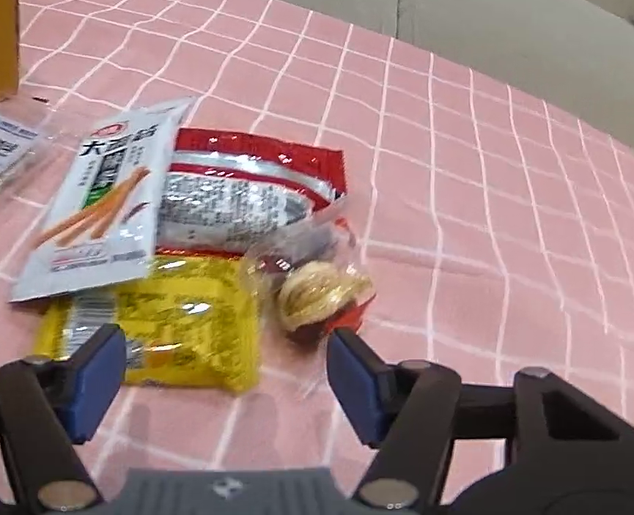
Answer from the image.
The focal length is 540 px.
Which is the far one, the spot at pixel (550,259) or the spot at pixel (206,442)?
the spot at pixel (550,259)
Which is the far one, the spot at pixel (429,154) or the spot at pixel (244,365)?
the spot at pixel (429,154)
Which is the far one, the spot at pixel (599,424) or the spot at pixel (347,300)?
the spot at pixel (347,300)
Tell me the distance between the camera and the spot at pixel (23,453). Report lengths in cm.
6.1 cm or so.
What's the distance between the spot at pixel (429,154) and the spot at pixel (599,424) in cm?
Estimated: 29.5 cm.
